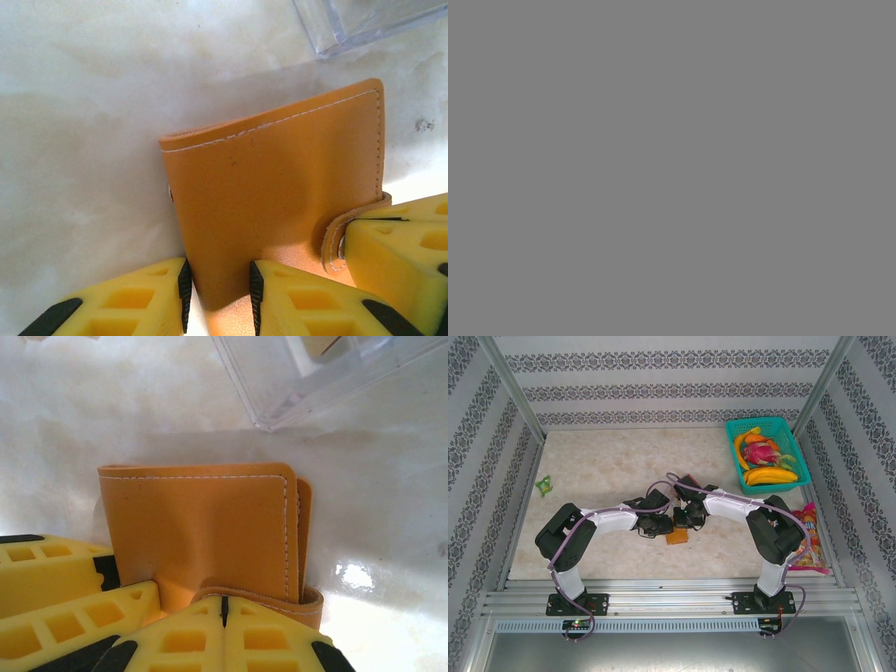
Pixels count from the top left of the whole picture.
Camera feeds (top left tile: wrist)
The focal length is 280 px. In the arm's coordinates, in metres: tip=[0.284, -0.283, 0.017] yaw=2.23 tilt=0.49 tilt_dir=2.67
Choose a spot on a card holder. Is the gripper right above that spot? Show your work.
Card holder: pixel (273, 183)
Where the gripper would land: (221, 270)
Offset right in the picture ≈ 0.012 m
Offset up in the picture ≈ 0.033 m
Picture right, in the arm's axes = (cos(yaw), sin(yaw)) = (cos(2.23), sin(2.23)) = (-0.612, 0.790)
Picture up, in the arm's axes = (-sin(yaw), cos(yaw)) = (-0.790, -0.612)
Move = offset right · picture right + offset up · picture up = 0.012 · (-0.612, 0.790) + 0.033 · (-0.790, -0.612) = (-0.033, -0.011) m
Goal = tip + move = (0.284, -0.283) + (-0.033, -0.011) = (0.251, -0.294) m
Length of the move = √((-0.033)² + (-0.011)²) = 0.035 m
Lined up (within 0.02 m)? 0.035 ≥ 0.02, so no
